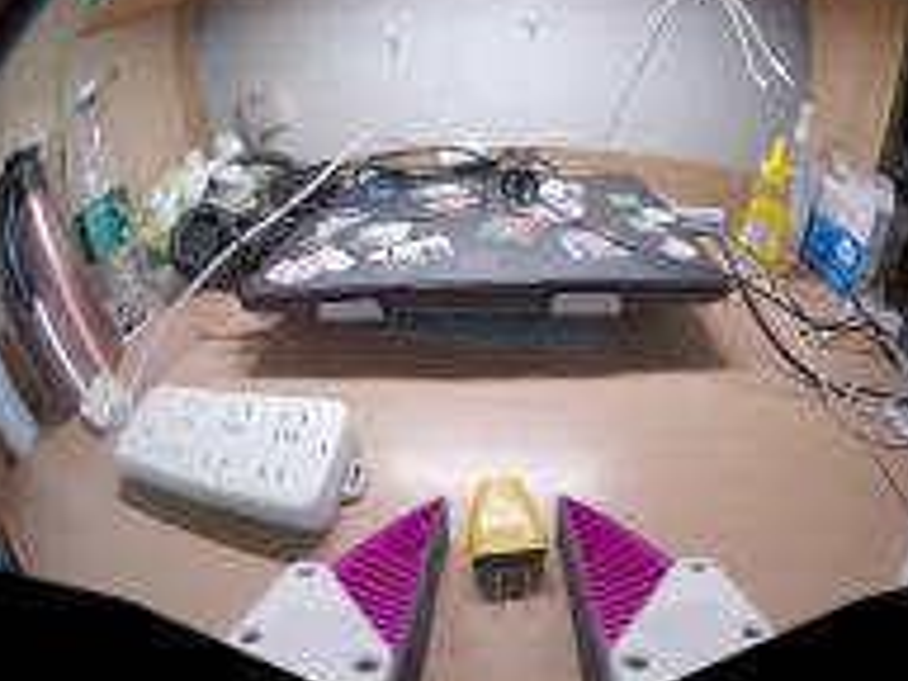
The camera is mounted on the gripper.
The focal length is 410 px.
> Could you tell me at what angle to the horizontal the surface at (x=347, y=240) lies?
~0°
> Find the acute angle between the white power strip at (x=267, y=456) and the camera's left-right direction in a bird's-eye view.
~6°
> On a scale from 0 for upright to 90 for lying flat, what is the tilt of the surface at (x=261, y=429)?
~90°
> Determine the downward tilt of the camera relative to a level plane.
~39°
